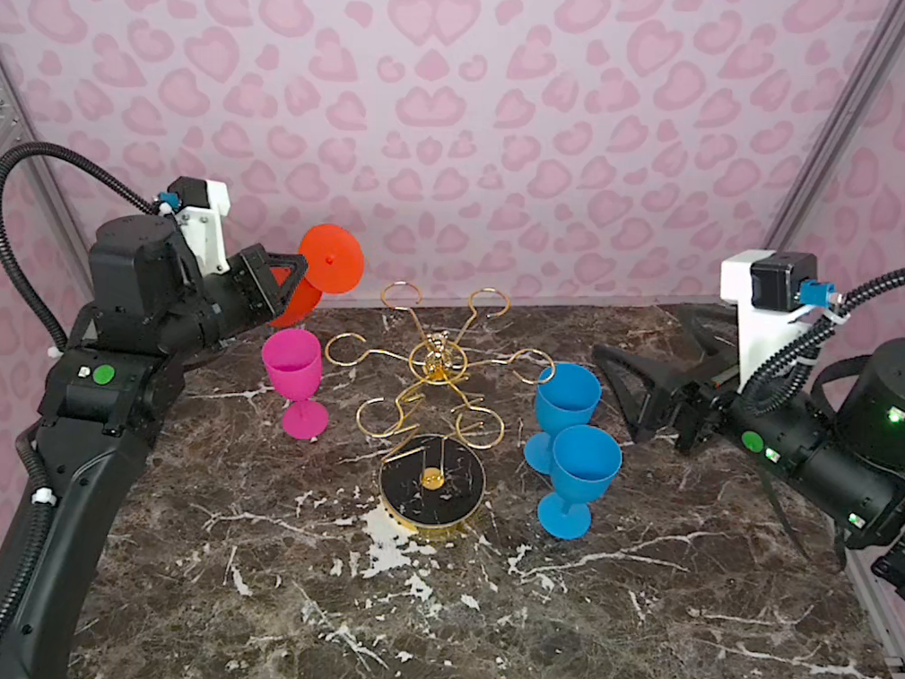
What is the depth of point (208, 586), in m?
0.903
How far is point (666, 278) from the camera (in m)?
1.228
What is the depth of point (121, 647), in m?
0.849
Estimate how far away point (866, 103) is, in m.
0.936
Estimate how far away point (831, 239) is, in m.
1.047
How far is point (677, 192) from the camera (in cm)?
110.3
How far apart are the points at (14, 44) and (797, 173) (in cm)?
116.9
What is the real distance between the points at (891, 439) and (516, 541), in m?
0.618
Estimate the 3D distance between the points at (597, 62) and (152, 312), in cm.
73.5
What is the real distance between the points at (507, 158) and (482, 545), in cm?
58.8
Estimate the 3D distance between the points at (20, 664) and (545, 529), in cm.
70.8
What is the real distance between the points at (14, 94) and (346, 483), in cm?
72.1
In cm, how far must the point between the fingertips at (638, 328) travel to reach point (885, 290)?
17.4
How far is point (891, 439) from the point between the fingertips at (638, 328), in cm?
20.2
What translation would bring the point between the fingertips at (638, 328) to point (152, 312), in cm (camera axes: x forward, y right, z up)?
-2.6, -38.2, 1.1
